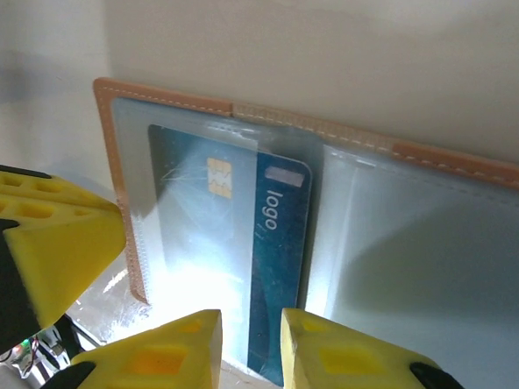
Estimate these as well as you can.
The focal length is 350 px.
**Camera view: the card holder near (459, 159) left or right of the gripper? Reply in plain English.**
I'd say right.

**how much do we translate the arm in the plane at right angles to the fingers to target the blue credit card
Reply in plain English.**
I'd say 7mm right and 14mm up.

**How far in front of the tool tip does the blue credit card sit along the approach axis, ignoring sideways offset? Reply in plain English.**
14mm from the fingertips.

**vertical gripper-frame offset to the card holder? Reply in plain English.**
Should be 50mm up.

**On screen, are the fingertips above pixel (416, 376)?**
Yes.

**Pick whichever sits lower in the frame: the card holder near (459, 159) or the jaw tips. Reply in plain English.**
In the frame, the jaw tips appear lower than the card holder near (459, 159).

